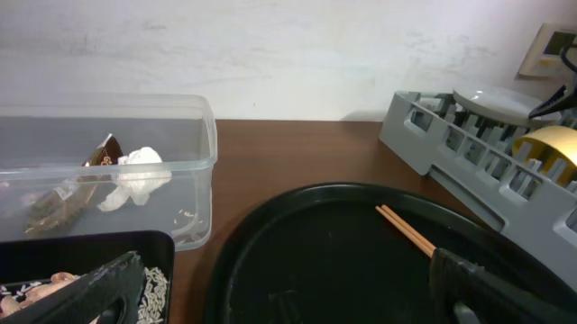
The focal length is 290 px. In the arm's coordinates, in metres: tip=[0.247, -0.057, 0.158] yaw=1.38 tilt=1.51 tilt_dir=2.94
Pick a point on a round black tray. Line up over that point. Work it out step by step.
Round black tray: at (319, 265)
Spot straight below the gripper: below the image
Offset right in the image ≈ 0.056 m
Offset up in the image ≈ 0.154 m
Image right, in the arm's axes = (cos(yaw), sin(yaw)) = (cos(1.38), sin(1.38)) = (0.190, 0.982)
Image up, in the arm's axes = (-sin(yaw), cos(yaw)) = (-0.982, 0.190)
Move = offset right × image right + offset up × image up = 0.056 × (0.190, 0.982) + 0.154 × (-0.982, 0.190) = (-0.141, 0.084) m
Target = tip + move = (0.247, -0.057) + (-0.141, 0.084) = (0.106, 0.027) m
Length of the move = √((-0.141)² + 0.084²) = 0.164 m
Lined up before moving (within 0.02 m)? 0.164 ≥ 0.02, so no
